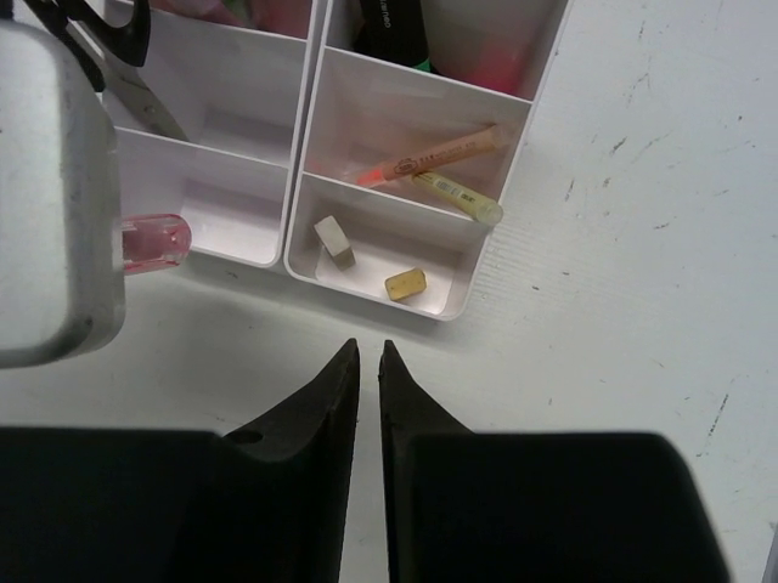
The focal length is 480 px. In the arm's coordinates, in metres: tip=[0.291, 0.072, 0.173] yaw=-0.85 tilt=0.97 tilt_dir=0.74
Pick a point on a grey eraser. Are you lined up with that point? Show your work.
Grey eraser: pixel (328, 230)
Spot straight below the gripper: (386, 344)
Gap right in the picture ≈ -0.030 m
Gap up in the picture ≈ 0.062 m
Picture right, in the arm's axes = (cos(yaw), sin(yaw)) = (cos(-0.85), sin(-0.85)) = (0.660, -0.751)
Picture up, in the arm's axes = (-sin(yaw), cos(yaw)) = (0.751, 0.660)
Move = gap right * picture right + gap up * picture up = -0.030 * (0.660, -0.751) + 0.062 * (0.751, 0.660) = (0.027, 0.063) m
Target = tip + move = (0.291, 0.072) + (0.027, 0.063) = (0.318, 0.135) m
Length of the move = sqrt(0.027^2 + 0.063^2) = 0.069 m
Lined up (within 0.02 m)? 0.069 >= 0.02, so no
